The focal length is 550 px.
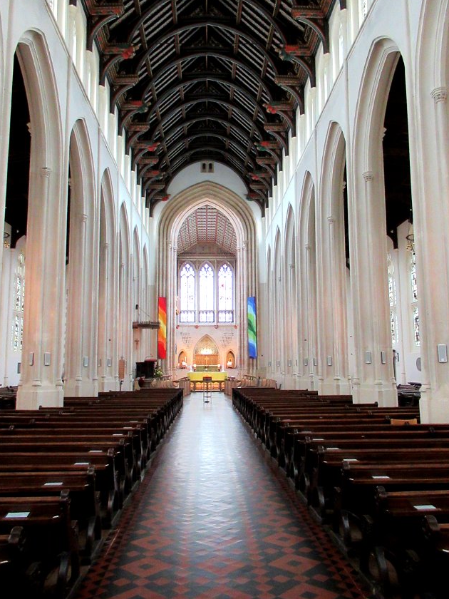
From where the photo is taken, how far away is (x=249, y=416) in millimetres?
14705

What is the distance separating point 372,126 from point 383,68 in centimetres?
121

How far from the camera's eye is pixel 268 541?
505 cm

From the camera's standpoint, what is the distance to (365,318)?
1223cm

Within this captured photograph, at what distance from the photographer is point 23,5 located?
9.52 metres

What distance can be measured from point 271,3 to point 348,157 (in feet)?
23.8

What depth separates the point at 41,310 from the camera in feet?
37.2

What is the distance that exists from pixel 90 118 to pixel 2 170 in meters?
7.66

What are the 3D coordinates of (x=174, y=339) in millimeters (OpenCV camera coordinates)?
(-2968, 2331, 32817)

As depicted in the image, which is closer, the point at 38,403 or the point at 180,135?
the point at 38,403

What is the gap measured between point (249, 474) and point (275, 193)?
20.2 m

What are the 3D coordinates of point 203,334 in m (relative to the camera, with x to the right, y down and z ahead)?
(-1.75, 2.88, 46.37)

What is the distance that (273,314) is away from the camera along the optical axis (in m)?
28.7

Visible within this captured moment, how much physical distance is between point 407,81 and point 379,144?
3.24m

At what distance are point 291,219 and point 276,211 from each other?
4.12 m

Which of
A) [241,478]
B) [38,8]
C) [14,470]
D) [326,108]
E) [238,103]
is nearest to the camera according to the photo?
[14,470]

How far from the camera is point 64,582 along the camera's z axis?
3680mm

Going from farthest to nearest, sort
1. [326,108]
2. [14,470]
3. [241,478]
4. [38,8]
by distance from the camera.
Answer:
1. [326,108]
2. [38,8]
3. [241,478]
4. [14,470]

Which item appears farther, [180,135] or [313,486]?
[180,135]

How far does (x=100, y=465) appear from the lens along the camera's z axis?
5074 mm

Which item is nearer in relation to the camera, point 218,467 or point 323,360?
point 218,467

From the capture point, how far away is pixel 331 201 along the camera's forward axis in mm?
15935

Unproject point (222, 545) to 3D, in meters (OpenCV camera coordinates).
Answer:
(-0.02, 2.17, 4.96)
